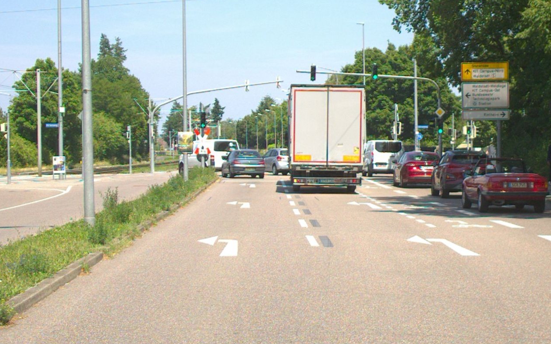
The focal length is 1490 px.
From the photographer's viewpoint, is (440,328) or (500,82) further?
(500,82)

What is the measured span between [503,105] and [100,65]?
47.5 m

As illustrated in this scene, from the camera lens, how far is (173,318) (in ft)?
43.7

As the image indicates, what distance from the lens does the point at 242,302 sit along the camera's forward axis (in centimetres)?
1467

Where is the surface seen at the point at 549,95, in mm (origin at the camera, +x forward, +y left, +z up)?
(62303, -11488, 3189)

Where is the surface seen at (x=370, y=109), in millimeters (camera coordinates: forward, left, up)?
(51049, -3249, 2121)

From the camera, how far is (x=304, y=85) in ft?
168

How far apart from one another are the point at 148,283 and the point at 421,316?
14.6 feet

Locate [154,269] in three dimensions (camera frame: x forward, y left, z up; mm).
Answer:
(18861, 1523, -1222)

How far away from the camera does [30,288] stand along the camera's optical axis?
49.6 ft

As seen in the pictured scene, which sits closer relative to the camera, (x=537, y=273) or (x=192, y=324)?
(x=192, y=324)

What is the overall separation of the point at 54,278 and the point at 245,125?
185ft

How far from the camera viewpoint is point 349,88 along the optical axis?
51.1 metres

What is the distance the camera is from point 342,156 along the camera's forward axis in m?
51.1

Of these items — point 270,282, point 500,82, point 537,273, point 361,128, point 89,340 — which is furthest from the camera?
point 500,82

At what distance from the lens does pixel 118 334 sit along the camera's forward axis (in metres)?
12.3

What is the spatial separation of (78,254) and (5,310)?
708cm

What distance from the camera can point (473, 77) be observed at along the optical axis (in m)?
70.9

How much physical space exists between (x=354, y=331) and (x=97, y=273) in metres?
6.46

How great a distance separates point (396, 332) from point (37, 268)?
18.9 feet

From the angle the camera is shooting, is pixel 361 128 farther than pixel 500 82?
No

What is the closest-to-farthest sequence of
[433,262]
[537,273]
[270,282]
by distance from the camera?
[270,282] < [537,273] < [433,262]

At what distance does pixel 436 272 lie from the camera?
1816 cm
